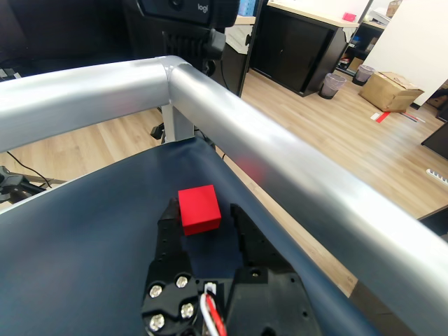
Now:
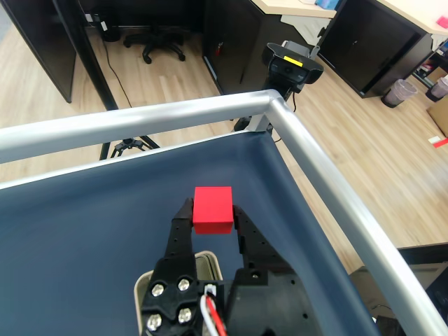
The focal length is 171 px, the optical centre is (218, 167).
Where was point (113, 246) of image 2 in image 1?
out of view
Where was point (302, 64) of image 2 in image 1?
out of view
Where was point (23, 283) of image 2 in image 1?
out of view
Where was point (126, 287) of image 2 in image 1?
out of view
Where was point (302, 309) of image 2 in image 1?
on the gripper
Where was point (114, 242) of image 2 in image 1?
out of view
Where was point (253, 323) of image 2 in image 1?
on the gripper
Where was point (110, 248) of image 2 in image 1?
out of view
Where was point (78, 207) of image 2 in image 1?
out of view
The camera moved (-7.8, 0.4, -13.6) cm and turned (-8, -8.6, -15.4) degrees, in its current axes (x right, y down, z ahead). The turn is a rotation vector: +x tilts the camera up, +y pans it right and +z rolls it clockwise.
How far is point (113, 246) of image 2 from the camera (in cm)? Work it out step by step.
In image 1: out of view, so can't triangulate
Depth ~ 21.6 cm
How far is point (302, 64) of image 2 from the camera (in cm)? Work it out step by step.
In image 1: out of view, so can't triangulate
Depth ~ 23.2 cm
